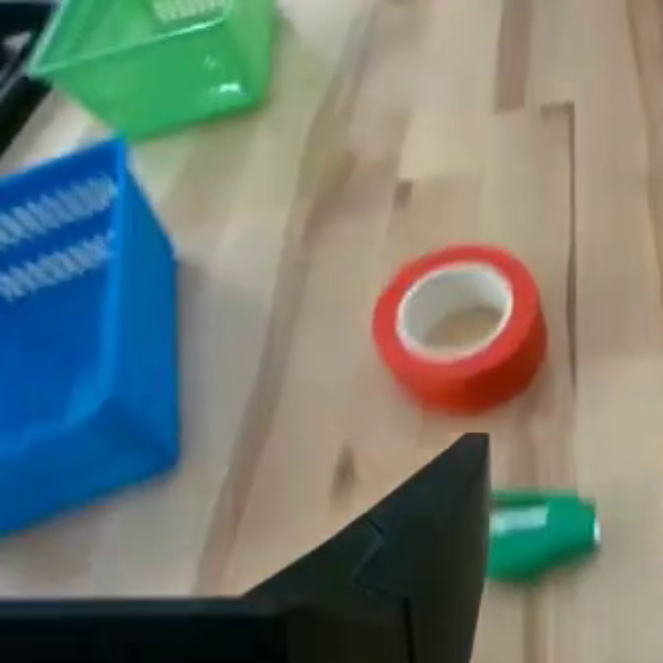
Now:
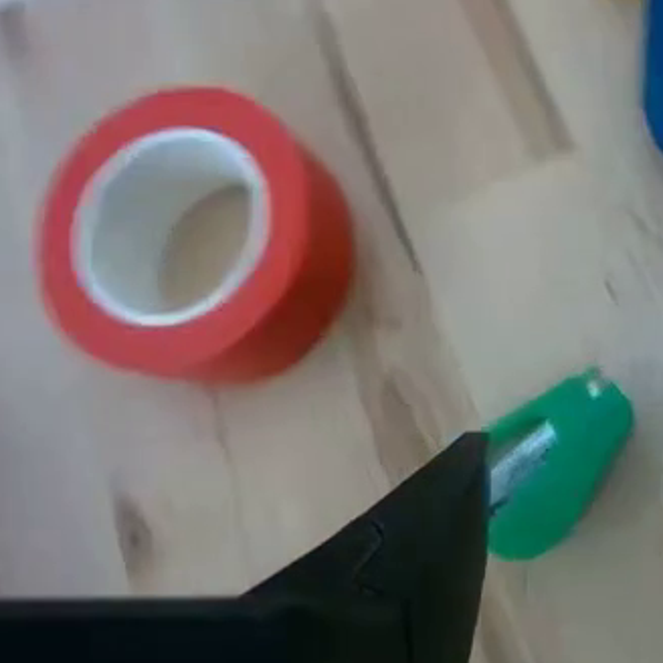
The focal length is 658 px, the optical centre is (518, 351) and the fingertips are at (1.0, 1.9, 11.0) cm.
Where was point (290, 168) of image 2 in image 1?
[528, 301]
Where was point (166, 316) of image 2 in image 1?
[426, 356]
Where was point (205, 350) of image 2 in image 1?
[436, 378]
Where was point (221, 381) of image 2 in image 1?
[434, 405]
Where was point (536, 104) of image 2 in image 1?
out of view
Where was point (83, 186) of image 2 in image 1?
[420, 276]
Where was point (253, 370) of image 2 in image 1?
[455, 408]
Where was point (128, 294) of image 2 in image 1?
[413, 336]
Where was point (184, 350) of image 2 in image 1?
[426, 375]
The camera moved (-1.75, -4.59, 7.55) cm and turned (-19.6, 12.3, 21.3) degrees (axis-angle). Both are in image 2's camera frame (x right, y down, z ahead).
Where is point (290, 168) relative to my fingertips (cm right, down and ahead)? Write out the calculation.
Same point in image 1: (528, 301)
Lens distortion: small
With the camera's turn undone = (528, 301) rotated by (19.6, -12.3, -21.3) degrees = (315, 87)
Parallax in y = 87 - 168 = -81 px
Pixels from centre = 87 - 351 = -264 px
Depth = (focal length * move down - pixels from centre * move ahead) / parallax = (658 * (-4.59) - (-264) * 7.55) / (-81) = (-3020.22 - (-1993.2)) / (-81) = -1027.02 / (-81) = 12.7 cm
Right of the camera = (x - centre x) * depth / focal length = (290 - 518) * 12.7 / 658 = -4.4 cm
Down from the camera = (y - centre y) * depth / focal length = (168 - 351) * 12.7 / 658 = -3.5 cm
From the fingertips = (right, down, depth) - fingertips = (-4.4, -3.5, 12.7) - (1.0, 1.9, 11.0) = (-5.4, -5.4, 1.7) cm
Between the fingers? no
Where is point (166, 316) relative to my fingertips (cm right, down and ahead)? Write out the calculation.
Same point in image 1: (426, 356)
Lens distortion: small
With the camera's turn undone = (426, 356) rotated by (19.6, -12.3, -21.3) degrees = (233, 187)
Parallax in y = 187 - 316 = -129 px
Pixels from centre = 187 - 351 = -164 px
Depth = (focal length * move down - pixels from centre * move ahead) / parallax = (658 * (-4.59) - (-164) * 7.55) / (-129) = (-3020.22 - (-1238.2)) / (-129) = -1782.02 / (-129) = 13.8 cm
Right of the camera = (x - centre x) * depth / focal length = (166 - 518) * 13.8 / 658 = -7.4 cm
Down from the camera = (y - centre y) * depth / focal length = (316 - 351) * 13.8 / 658 = -0.7 cm
From the fingertips = (right, down, depth) - fingertips = (-7.4, -0.7, 13.8) - (1.0, 1.9, 11.0) = (-8.4, -2.6, 2.8) cm
Between the fingers? no
